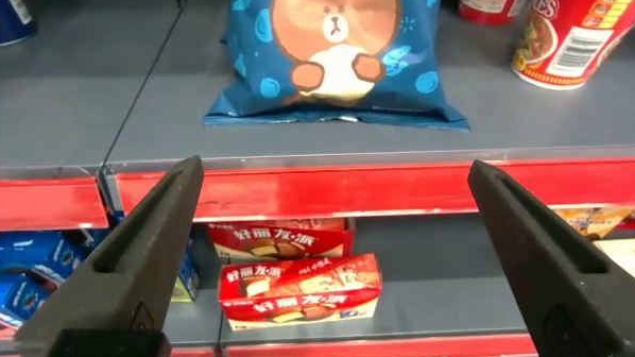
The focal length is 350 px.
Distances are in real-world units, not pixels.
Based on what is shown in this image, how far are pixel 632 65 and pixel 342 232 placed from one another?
0.402 metres

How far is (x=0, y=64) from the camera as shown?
0.343 metres

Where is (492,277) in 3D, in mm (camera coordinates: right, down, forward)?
(322, 183, 643)

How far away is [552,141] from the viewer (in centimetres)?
27.2

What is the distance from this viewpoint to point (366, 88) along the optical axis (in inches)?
9.96

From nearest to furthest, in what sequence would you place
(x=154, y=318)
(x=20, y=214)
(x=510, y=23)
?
(x=154, y=318), (x=20, y=214), (x=510, y=23)

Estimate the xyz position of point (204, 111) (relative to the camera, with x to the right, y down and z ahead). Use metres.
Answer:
(-0.096, -0.057, 0.293)

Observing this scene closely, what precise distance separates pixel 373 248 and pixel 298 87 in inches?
18.98

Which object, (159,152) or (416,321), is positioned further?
(416,321)

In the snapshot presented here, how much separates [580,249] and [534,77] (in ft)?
0.976

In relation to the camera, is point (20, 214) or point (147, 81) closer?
point (20, 214)

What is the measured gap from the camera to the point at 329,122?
287mm

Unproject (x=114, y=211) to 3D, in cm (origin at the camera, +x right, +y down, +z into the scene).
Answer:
(-15.5, 2.5, 26.2)

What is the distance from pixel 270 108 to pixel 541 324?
223mm

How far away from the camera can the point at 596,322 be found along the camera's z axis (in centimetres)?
6.8

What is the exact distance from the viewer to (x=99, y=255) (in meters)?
0.077

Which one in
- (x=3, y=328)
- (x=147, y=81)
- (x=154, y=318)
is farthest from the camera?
(x=3, y=328)

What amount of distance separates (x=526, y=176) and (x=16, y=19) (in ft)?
1.687

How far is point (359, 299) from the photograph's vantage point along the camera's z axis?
52.2cm

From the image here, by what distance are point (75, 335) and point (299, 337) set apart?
547mm

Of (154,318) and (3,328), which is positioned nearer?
(154,318)

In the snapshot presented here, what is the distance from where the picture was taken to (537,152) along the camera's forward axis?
0.875 feet

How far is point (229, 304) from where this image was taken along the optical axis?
1.616 ft
